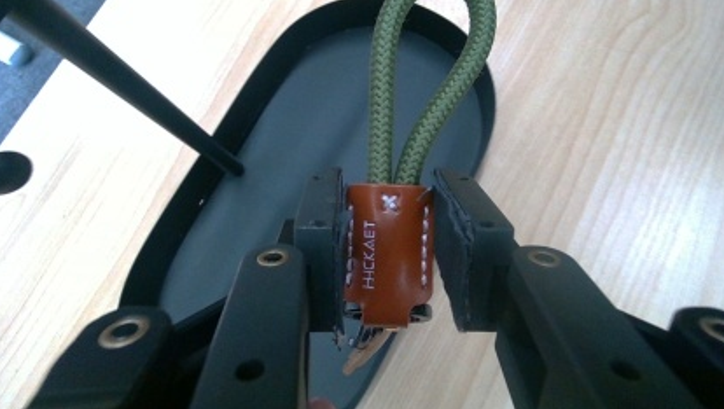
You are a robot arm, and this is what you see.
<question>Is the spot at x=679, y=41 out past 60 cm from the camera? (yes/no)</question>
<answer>No.</answer>
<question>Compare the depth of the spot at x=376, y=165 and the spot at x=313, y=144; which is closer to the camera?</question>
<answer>The spot at x=376, y=165.</answer>
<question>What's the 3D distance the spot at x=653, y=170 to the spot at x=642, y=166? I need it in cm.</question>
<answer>About 0.7 cm.</answer>
